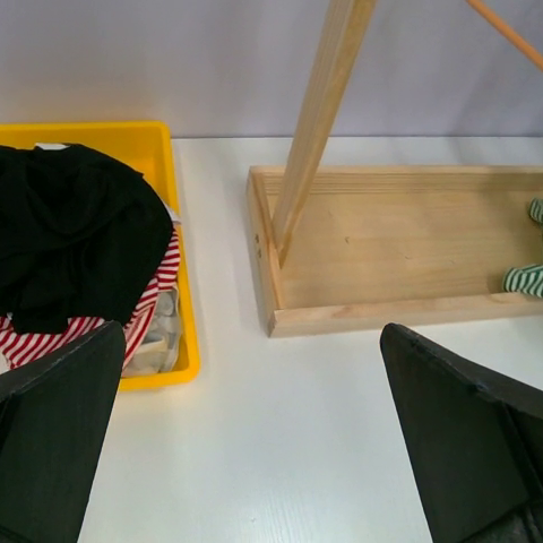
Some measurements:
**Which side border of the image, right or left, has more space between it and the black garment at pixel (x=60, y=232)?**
Right.

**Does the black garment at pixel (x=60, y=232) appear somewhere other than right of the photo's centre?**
Yes.

